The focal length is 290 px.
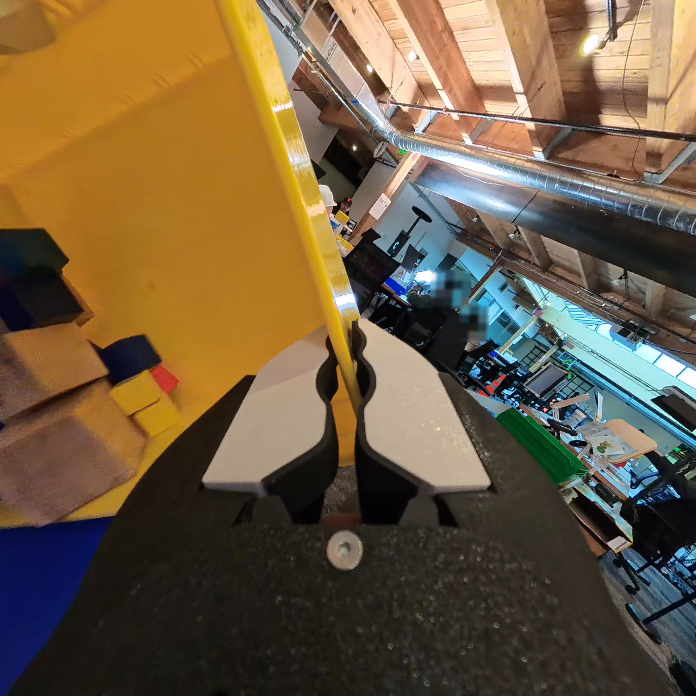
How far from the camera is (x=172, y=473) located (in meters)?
0.065

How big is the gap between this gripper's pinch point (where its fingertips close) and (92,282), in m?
0.186

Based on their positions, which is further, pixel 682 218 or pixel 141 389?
pixel 682 218

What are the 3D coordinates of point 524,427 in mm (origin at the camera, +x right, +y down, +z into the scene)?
(660, 299, 1093)

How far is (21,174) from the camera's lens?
17.1 centimetres

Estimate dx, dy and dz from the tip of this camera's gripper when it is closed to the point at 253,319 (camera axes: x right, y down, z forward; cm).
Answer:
(-6.4, -1.0, 5.8)

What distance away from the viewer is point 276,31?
4.932 m

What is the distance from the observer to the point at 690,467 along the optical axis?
3.173 metres

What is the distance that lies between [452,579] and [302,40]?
6.069 m

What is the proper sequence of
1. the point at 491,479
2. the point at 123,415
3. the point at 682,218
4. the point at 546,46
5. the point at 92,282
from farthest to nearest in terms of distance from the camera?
the point at 546,46
the point at 682,218
the point at 92,282
the point at 123,415
the point at 491,479

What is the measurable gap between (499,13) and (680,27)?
4.262 ft

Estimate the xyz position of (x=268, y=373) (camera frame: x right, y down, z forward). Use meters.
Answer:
(-0.026, 0.008, 0.094)

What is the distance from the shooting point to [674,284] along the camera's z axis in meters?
2.895

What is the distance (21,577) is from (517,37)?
13.713 ft

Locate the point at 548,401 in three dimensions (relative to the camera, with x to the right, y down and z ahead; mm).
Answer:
(2322, 616, 3386)

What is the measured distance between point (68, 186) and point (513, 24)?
3.950 m

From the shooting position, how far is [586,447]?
1.765 metres

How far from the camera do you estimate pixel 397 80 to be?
14.969 ft

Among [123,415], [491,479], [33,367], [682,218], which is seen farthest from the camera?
[682,218]

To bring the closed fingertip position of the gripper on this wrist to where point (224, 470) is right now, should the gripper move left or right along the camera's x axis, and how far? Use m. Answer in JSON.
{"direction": "left", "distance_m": 0.027}

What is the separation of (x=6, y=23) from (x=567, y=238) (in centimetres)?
469.4

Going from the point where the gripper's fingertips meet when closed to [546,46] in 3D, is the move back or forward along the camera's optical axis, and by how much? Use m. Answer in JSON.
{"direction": "forward", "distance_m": 2.632}

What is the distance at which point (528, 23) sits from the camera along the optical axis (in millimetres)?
2584

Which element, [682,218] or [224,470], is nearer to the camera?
[224,470]

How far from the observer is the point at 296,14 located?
3.840 metres

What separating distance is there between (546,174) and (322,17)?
3.871 meters

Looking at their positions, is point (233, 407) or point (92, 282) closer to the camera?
point (233, 407)
